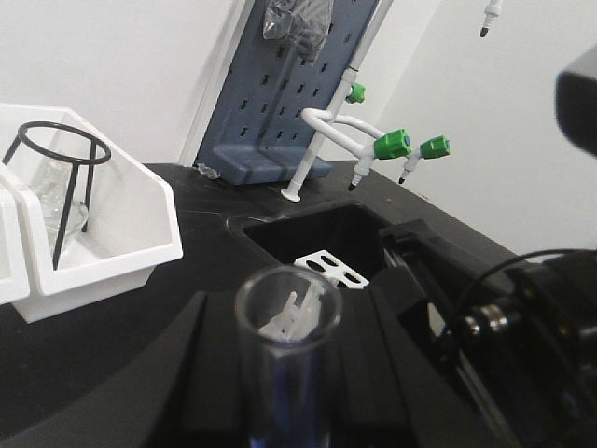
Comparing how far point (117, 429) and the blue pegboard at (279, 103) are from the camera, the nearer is point (117, 429).
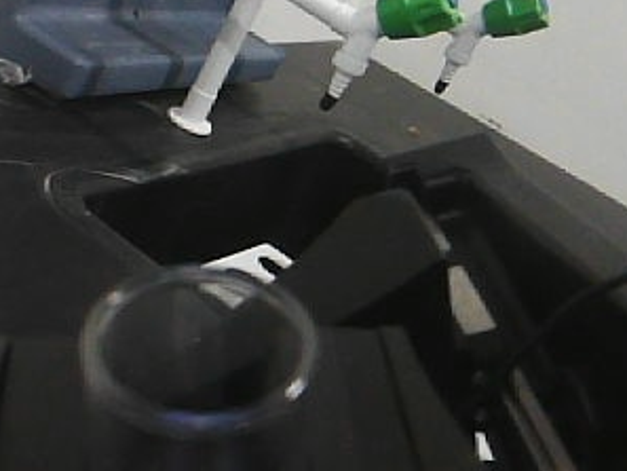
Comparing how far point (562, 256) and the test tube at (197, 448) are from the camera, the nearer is the test tube at (197, 448).
